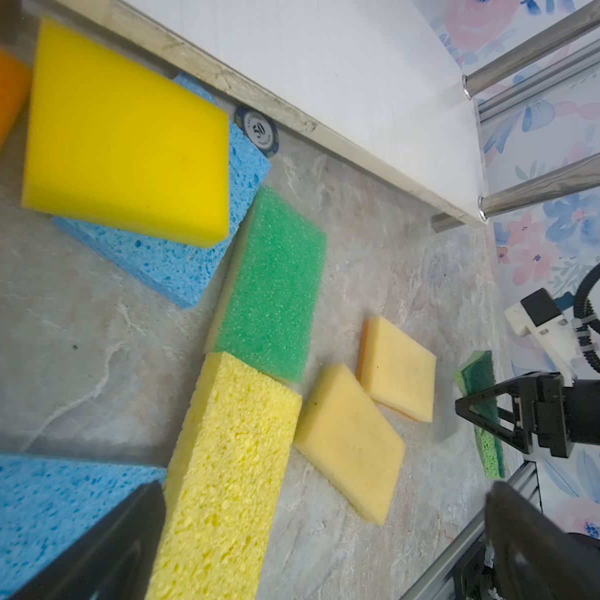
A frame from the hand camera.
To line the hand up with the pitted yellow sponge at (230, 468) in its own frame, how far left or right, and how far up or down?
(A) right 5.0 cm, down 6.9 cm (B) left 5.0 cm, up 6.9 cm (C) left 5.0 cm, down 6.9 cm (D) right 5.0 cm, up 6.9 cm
C
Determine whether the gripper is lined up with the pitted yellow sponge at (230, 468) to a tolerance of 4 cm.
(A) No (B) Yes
A
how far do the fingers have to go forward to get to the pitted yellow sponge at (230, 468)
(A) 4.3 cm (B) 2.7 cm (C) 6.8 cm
C
